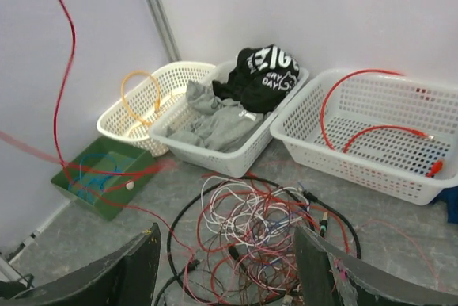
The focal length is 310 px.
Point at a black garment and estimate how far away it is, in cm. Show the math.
Pixel: (263, 77)
Endpoints: (239, 100), (282, 51)
Apparent size = sqrt((282 - 239)^2 + (100 - 51)^2) = 65 px
Actual size: about 14.6 cm
Depth = focal length * actual size / apparent size = 310 * 14.6 / 65 = 69.6 cm
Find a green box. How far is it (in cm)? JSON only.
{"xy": [107, 154], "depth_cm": 86.4}
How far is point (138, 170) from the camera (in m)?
0.73
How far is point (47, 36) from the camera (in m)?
0.69
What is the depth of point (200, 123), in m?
0.74
